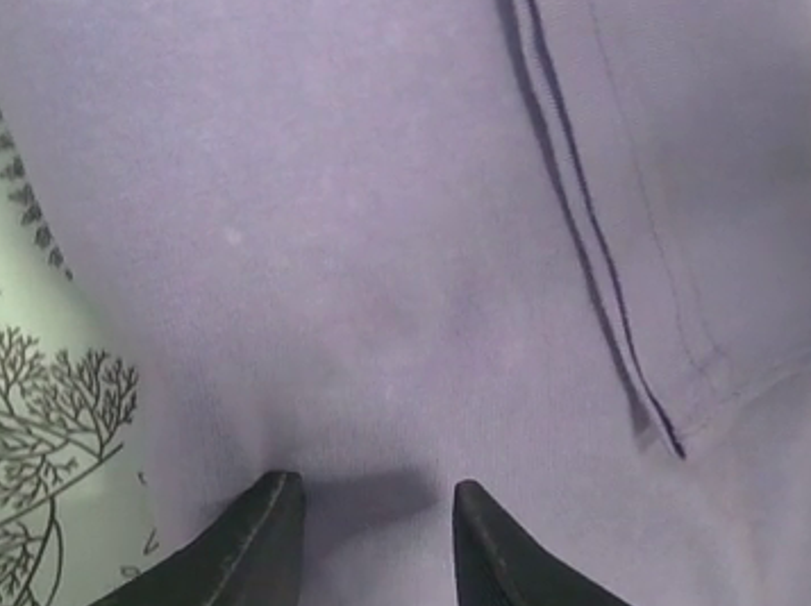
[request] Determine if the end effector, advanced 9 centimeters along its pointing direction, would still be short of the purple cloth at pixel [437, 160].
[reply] No.
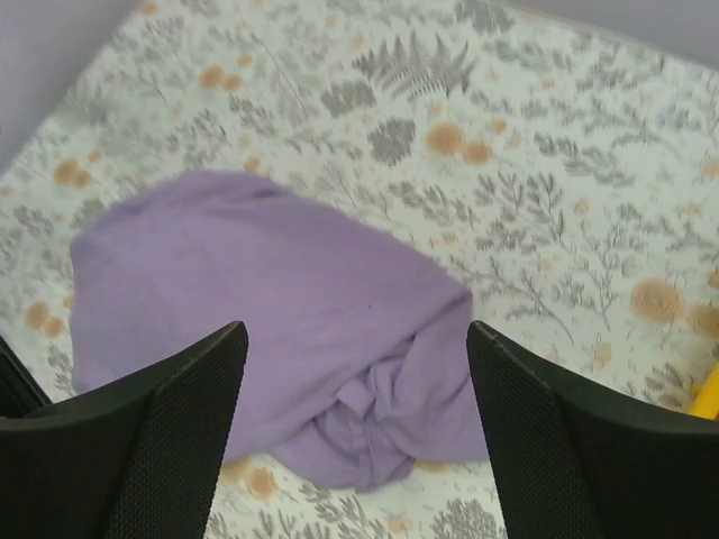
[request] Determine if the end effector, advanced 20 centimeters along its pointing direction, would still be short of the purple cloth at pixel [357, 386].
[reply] No.
